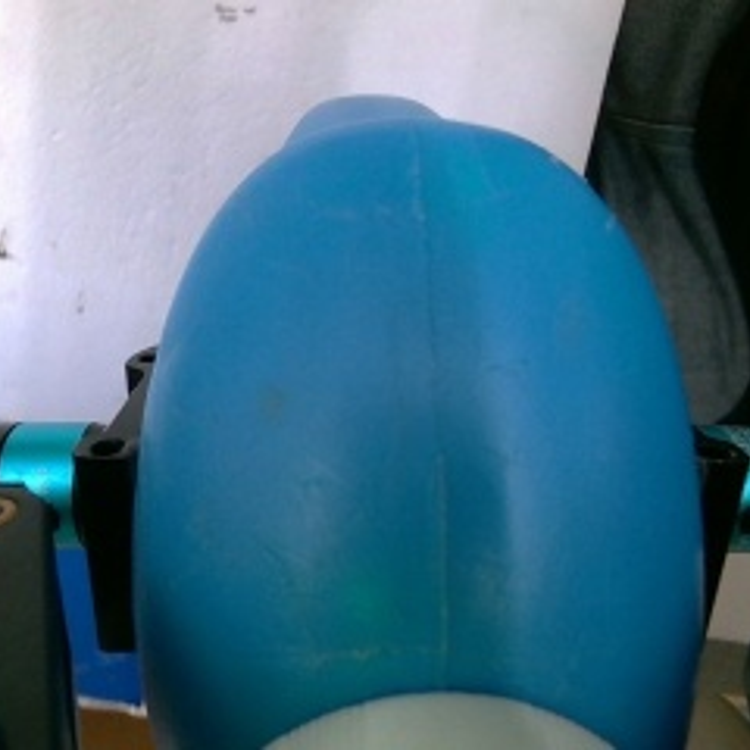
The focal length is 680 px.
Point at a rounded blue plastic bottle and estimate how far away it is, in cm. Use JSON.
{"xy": [417, 523], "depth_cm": 6.2}
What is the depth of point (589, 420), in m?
0.07
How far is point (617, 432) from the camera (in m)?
0.07
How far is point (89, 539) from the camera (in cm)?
8.4
